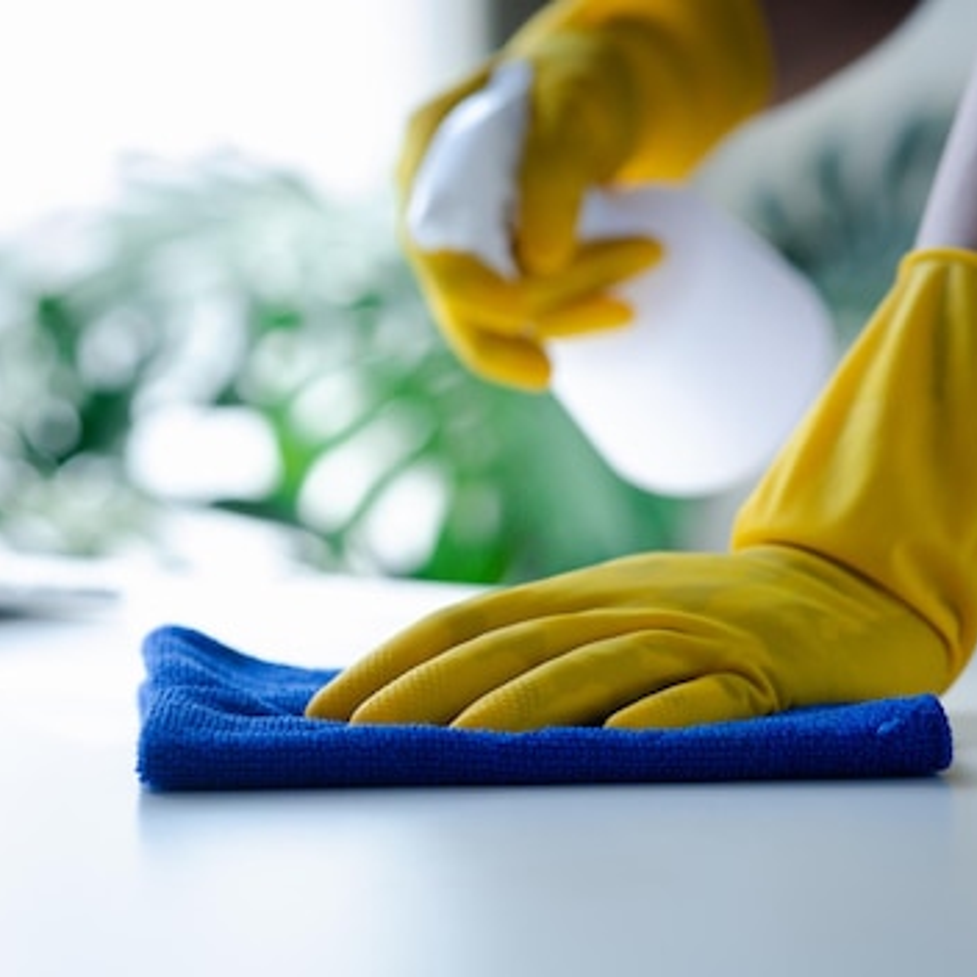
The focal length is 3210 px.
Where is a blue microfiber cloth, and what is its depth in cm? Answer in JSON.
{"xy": [317, 753], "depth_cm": 76.8}
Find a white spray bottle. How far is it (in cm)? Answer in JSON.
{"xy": [684, 306], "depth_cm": 114.7}
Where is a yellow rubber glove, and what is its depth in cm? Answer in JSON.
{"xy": [809, 534], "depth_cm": 91.5}
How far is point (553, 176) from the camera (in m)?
1.153
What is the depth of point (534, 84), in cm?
119.0
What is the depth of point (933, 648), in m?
0.900
